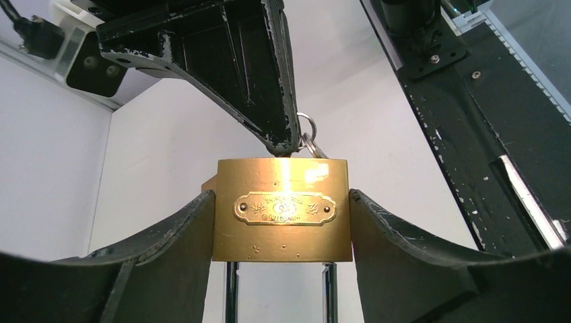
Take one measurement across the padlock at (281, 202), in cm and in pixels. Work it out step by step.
Physical span ≈ 4.9 cm
Edges: (281, 158), (282, 261)
Apparent span = √((282 − 281)² + (261 − 158)²) = 103 px
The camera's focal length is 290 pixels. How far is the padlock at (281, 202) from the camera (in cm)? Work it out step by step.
Distance = focal length × physical span ÷ apparent span = 290 × 4.9 ÷ 103 = 13.8 cm
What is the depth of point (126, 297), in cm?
6.0
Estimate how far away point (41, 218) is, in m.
0.595
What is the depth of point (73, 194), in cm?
66.5
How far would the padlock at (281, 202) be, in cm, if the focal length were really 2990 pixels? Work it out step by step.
Distance = focal length × physical span ÷ apparent span = 2990 × 4.9 ÷ 103 = 142.2 cm
